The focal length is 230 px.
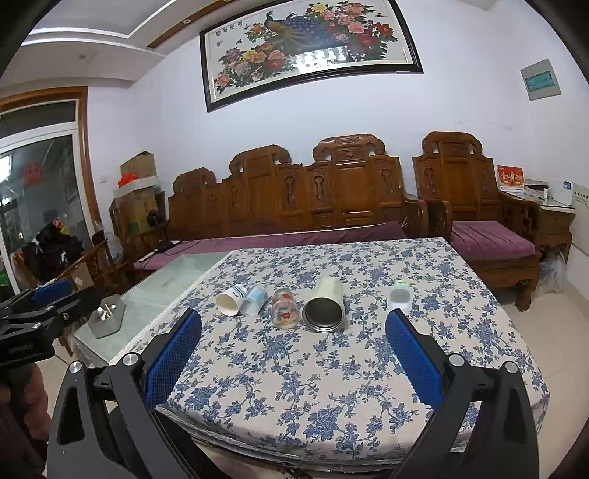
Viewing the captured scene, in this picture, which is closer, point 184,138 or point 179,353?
point 179,353

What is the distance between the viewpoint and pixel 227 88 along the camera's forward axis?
1532 millimetres

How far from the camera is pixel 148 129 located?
189.0 centimetres

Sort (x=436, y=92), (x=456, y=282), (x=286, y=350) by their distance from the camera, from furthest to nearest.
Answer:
1. (x=436, y=92)
2. (x=456, y=282)
3. (x=286, y=350)

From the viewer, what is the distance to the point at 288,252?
97.6cm

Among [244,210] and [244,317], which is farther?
[244,210]

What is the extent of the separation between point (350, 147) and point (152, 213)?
5.973 feet

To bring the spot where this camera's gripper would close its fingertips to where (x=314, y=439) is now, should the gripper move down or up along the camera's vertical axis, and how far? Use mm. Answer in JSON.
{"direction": "down", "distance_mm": 240}

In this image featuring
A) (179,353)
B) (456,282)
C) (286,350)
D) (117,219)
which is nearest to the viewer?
(179,353)

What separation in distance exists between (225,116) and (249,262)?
1.45 meters

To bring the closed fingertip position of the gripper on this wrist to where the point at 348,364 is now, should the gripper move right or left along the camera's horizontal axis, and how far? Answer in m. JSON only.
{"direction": "right", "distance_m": 0.101}

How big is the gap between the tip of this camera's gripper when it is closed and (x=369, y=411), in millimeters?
282

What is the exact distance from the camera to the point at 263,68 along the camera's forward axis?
140.6 cm

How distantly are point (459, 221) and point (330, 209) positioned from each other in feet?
3.07

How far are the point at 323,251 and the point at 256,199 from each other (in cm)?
101.7

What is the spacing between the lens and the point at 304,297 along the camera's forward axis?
622 mm

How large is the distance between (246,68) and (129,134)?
1733 mm

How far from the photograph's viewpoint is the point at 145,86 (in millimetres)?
1704

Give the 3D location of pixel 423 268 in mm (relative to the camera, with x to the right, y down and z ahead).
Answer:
(416, 62, 637)

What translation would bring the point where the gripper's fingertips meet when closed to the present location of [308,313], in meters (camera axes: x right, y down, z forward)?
(0.032, 0.105, 0.352)

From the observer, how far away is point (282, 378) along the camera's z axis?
369mm

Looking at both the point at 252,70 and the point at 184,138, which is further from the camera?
the point at 184,138

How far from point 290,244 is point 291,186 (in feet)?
1.66

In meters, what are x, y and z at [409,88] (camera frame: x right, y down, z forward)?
(0.848, -1.166, 1.192)

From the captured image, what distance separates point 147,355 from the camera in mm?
71

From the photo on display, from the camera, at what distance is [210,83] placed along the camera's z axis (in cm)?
154.1

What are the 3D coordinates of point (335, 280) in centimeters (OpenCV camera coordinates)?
(10.4, 7.9, 54.6)
